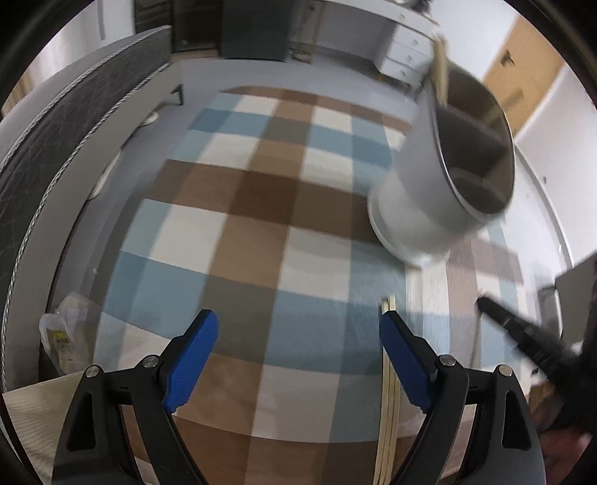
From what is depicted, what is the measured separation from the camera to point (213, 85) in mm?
945

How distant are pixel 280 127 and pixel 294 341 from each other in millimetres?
275

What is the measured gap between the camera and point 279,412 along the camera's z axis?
0.149 m

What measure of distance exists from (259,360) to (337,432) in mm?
92

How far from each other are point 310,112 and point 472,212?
0.972 ft

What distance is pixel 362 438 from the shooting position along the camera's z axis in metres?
0.145

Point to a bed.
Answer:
[56, 149]

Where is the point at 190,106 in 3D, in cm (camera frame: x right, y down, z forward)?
(-50.5, -69.7, 83.2)

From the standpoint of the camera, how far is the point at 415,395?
6.6 centimetres

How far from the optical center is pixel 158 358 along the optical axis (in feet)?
0.227

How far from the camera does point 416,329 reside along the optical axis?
19.5cm

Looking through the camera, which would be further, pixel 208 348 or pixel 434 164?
pixel 434 164

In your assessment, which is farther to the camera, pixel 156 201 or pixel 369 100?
pixel 369 100

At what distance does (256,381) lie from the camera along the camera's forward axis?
0.158 meters

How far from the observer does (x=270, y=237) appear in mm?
212

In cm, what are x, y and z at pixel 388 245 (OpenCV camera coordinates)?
(8.7, -0.9, 21.1)

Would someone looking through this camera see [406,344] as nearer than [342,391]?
Yes

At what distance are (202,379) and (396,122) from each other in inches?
19.12
